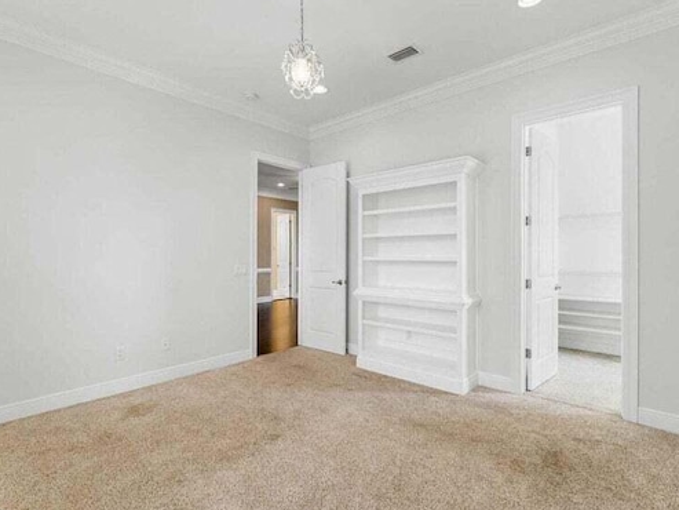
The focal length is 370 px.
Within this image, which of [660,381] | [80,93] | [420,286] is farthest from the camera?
[420,286]

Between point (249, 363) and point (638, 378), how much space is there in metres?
3.57

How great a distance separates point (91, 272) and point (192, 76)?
6.70 feet

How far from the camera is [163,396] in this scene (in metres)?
3.32

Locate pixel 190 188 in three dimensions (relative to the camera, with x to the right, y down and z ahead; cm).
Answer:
(-154, -70, 393)

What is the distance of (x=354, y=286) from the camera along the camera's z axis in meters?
4.68

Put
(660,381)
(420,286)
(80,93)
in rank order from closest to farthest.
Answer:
(660,381) → (80,93) → (420,286)

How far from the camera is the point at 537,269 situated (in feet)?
11.2

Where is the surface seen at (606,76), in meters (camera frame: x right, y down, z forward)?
(2.05, -1.37, 2.80)

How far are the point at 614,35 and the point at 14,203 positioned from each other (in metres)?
4.68

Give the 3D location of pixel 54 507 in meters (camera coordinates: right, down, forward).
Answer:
(-1.37, 1.22, 1.86)

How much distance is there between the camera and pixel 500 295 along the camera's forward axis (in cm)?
340

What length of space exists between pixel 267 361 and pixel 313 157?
2.72 metres

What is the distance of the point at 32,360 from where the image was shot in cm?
296

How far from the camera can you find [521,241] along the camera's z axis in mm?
3268

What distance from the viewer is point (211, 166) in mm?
4099

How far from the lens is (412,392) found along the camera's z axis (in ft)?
11.0

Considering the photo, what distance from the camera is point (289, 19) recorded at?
2.72m

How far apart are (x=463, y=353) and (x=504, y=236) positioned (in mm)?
1126

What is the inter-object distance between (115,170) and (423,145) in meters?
2.99

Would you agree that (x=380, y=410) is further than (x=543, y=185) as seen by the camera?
No

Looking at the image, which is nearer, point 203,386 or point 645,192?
point 645,192

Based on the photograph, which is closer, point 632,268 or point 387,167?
point 632,268
